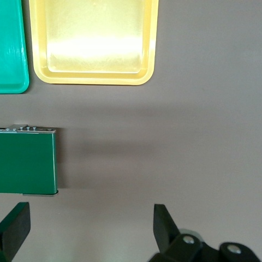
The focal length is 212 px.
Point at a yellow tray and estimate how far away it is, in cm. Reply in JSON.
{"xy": [92, 38], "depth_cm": 47.1}
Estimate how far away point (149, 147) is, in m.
0.536
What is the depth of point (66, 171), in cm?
55.6
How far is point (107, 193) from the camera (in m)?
0.571
